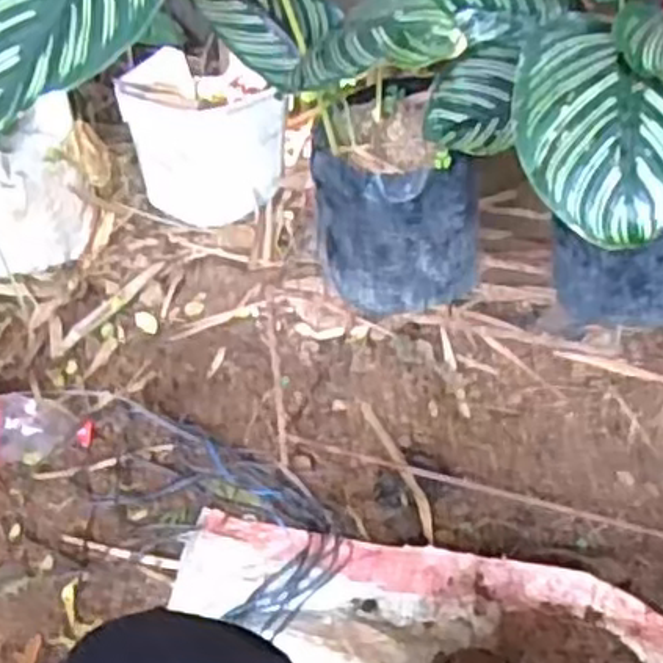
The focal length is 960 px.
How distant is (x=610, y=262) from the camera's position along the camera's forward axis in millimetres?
844

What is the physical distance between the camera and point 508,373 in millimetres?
1273

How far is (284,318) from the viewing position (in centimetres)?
140.1

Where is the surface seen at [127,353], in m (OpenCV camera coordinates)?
(-0.296, 0.032, 1.379)

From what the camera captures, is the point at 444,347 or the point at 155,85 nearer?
the point at 444,347

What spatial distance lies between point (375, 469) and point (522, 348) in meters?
0.30

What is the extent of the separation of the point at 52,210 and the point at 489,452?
2.681ft

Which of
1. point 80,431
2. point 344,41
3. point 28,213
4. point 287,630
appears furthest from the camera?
point 28,213

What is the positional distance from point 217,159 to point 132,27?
3.362 ft

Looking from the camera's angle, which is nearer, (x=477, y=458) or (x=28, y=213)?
(x=477, y=458)

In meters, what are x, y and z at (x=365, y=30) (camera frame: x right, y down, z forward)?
(0.025, -0.221, 0.706)

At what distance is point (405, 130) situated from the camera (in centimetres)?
88.5

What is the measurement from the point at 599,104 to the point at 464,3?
0.776 ft

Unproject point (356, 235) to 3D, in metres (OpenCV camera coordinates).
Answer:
(0.022, -0.085, 0.860)

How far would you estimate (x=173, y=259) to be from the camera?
5.063 feet

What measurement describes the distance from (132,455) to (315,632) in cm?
37.2

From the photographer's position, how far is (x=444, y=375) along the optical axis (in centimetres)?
126.3

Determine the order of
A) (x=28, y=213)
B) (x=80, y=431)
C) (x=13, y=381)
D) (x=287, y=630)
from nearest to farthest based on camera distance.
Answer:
(x=287, y=630) → (x=80, y=431) → (x=13, y=381) → (x=28, y=213)

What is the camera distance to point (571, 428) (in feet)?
3.91

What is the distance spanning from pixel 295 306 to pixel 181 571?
19.55 inches

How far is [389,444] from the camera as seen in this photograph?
1.18 metres

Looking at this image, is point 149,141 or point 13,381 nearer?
point 13,381

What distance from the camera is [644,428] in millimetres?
1209
